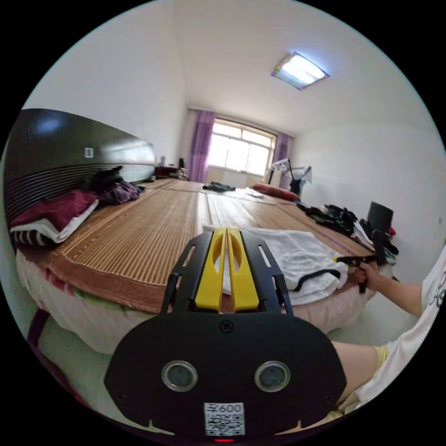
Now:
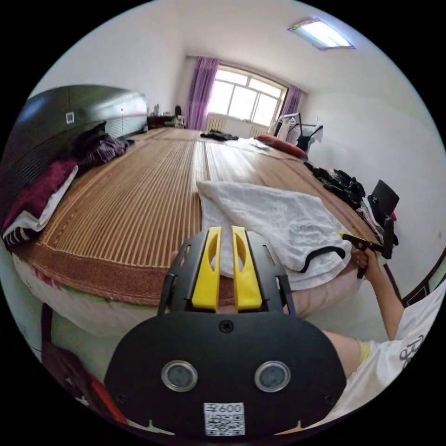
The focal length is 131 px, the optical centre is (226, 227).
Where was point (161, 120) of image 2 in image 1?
[167, 171]
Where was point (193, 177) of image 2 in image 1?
[199, 223]
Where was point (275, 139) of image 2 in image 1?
[269, 186]
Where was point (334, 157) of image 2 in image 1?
[325, 194]
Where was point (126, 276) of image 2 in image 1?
[145, 291]
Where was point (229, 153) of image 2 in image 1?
[228, 203]
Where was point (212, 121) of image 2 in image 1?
[212, 174]
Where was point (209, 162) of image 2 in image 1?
[212, 211]
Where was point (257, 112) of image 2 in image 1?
[251, 163]
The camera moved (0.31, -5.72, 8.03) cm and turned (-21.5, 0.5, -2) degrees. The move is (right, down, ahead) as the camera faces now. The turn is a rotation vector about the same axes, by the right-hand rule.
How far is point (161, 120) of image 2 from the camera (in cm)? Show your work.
Match in image 1: (167, 171)
Lens distortion: too large to triangulate
Depth ≈ 200.2 cm
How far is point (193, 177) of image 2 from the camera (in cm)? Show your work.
Match in image 1: (199, 223)
Lens distortion: small
Without the rotation = (199, 223) rotated by (21.5, -0.5, 2) degrees = (196, 170)
Disparity in y = 170 - 177 = -7 px, too small to triangulate
Depth ≈ 56.4 cm
